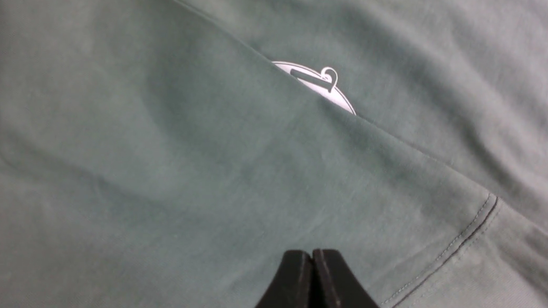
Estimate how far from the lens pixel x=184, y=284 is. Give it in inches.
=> around 8.2 in
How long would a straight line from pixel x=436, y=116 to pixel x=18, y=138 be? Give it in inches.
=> around 7.5 in
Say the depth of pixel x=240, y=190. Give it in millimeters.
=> around 216 mm
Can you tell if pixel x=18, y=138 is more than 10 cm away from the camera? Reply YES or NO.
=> YES
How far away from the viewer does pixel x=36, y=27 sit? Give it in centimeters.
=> around 22.3 cm
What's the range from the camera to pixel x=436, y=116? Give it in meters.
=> around 0.229 m
